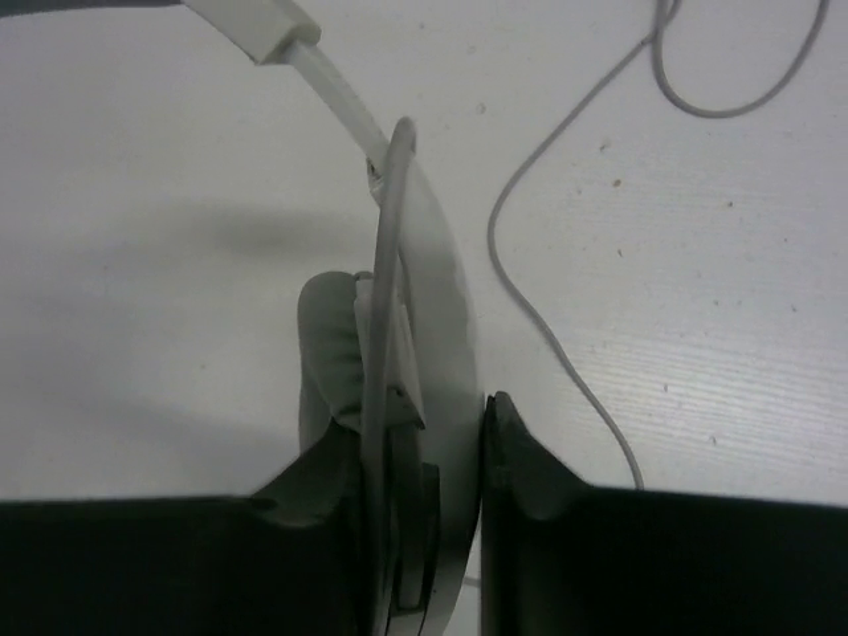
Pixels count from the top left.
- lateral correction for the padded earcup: left
